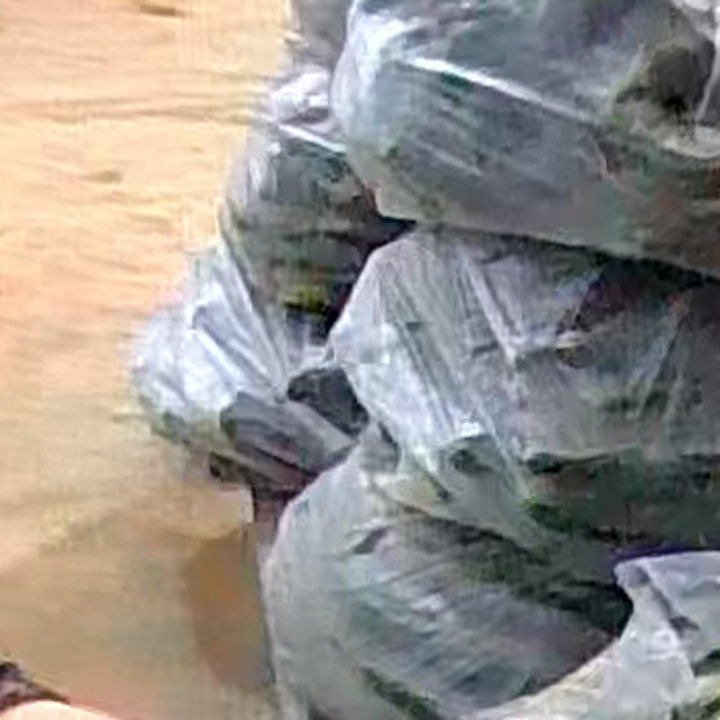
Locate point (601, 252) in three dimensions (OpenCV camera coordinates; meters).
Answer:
(0.148, -0.066, 0.886)

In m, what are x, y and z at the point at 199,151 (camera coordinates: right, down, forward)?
(-0.298, -0.387, 2.735)

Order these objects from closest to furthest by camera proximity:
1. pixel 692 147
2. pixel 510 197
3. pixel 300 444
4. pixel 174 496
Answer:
pixel 692 147 → pixel 510 197 → pixel 300 444 → pixel 174 496

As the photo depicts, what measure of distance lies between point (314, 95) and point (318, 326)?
0.660 feet

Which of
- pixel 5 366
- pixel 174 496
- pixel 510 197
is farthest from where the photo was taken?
pixel 5 366

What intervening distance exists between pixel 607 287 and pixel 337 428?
0.41 m

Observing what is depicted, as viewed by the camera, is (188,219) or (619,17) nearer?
(619,17)

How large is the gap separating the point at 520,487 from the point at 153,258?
4.310 ft

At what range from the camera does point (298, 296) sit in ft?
4.30

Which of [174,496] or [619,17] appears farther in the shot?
[174,496]

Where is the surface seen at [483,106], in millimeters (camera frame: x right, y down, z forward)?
(77, -157, 901)

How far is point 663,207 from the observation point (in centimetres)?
86.0

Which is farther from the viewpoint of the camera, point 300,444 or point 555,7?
point 300,444

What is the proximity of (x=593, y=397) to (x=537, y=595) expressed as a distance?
0.458 ft

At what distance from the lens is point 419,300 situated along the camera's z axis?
3.255ft

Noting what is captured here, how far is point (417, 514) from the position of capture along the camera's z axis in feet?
3.23

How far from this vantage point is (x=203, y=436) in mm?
1367

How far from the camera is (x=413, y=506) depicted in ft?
3.23

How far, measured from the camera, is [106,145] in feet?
9.48

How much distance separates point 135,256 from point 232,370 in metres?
0.84

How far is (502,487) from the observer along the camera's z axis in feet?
2.98

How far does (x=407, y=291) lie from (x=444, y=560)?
0.19 metres

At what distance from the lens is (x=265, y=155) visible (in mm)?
1289
